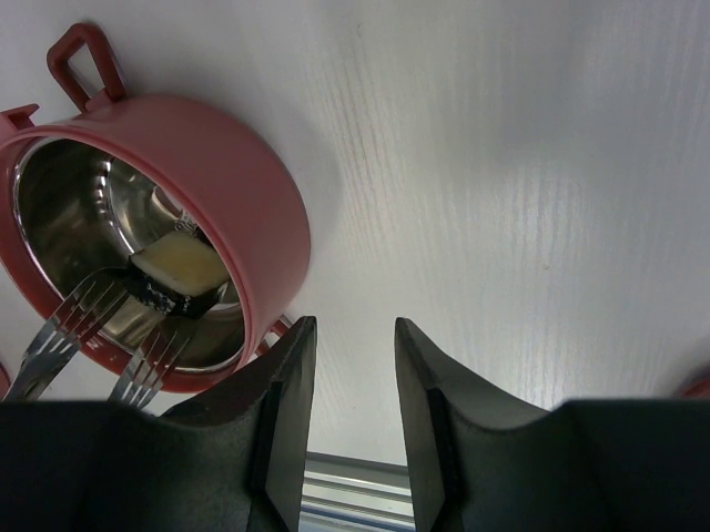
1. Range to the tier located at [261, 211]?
19.3cm
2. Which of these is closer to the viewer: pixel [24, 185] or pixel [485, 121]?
pixel [485, 121]
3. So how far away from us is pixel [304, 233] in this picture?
22.7cm
